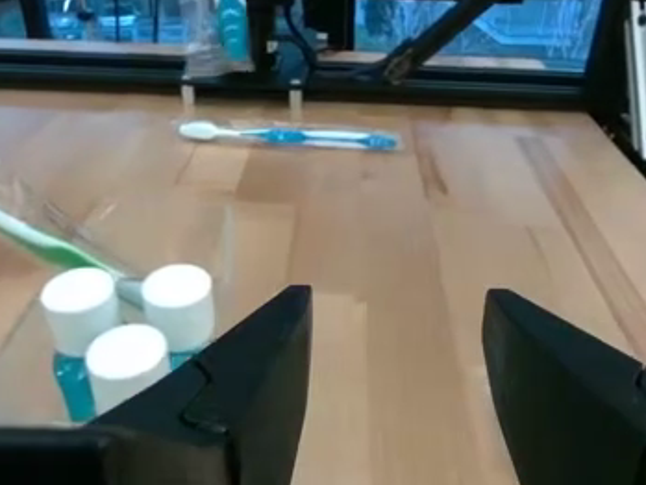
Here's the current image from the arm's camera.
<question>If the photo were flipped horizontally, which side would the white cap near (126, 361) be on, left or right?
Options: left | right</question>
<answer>right</answer>
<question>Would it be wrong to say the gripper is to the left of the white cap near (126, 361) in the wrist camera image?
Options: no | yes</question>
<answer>yes</answer>
